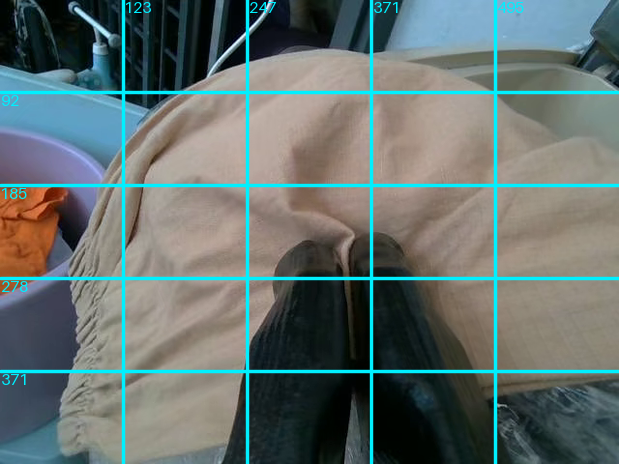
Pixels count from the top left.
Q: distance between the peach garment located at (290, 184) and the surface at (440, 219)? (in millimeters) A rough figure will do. 42
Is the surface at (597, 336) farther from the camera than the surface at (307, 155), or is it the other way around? surface at (307, 155)
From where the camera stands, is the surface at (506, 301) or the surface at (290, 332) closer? surface at (290, 332)
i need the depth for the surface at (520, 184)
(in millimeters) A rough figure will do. 100
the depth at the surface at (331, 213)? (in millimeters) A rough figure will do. 108
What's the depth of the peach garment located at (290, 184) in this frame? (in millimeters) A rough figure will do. 109
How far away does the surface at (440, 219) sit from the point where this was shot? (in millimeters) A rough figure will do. 103
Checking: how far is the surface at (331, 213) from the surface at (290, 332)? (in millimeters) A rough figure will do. 50
